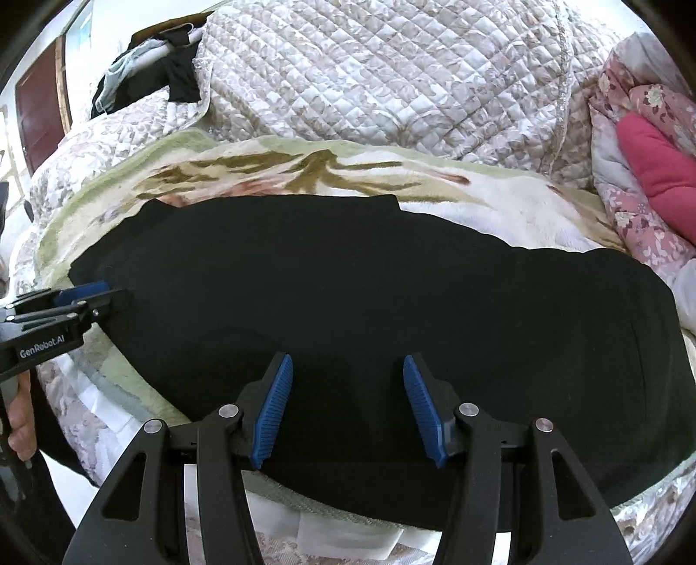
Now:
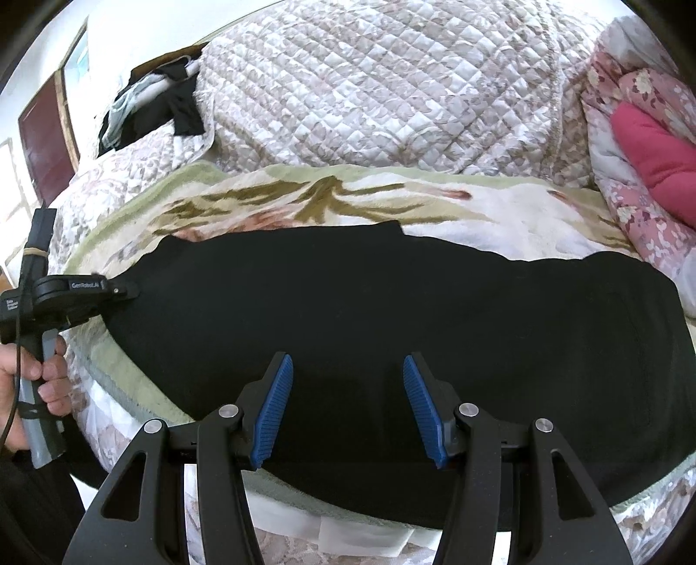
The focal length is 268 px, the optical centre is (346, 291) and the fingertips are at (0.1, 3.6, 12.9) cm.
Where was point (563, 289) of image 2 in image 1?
[563, 280]
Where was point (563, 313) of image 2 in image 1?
[563, 304]
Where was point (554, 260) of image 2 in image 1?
[555, 250]
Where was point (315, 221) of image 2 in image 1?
[306, 191]
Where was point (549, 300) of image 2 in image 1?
[549, 289]
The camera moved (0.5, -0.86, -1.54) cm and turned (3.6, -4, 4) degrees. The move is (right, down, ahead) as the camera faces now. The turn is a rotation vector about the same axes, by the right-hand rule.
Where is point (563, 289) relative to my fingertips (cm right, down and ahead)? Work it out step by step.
In image 1: (563, 280)
Lens distortion: too large to triangulate
Depth by eye ≈ 15.2 cm
Right of the camera ≈ 16.2 cm
Down from the camera ≈ -0.2 cm
Offset = (right, down, depth) − fingertips = (16.2, -0.2, 15.2) − (0.1, 3.6, 12.9) = (16.1, -3.8, 2.3) cm
Would the fingertips close on that exact spot? no
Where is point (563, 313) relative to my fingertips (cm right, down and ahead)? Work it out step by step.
In image 1: (563, 304)
Lens distortion: large, but it mostly cancels out here
Corrected for the turn = (563, 304) rotated by (-3.6, 4, -4) degrees = (598, 305)
Parallax in x = 598 − 563 = 35 px
Pixels from centre = 598 − 346 = 252 px
Depth = (focal length × move right − pixels from centre × move ahead) / parallax = (268 × 0.5 − 252 × (-1.54)) / 35 = (134 − (-388.08)) / 35 = 522.08 / 35 = 14.9 cm
Right of the camera ≈ 16.1 cm
Down from the camera ≈ 1.6 cm
Offset = (right, down, depth) − fingertips = (16.1, 1.6, 14.9) − (0.1, 3.6, 12.9) = (16.0, -2.0, 2.0) cm
Would the fingertips close on that exact spot? no
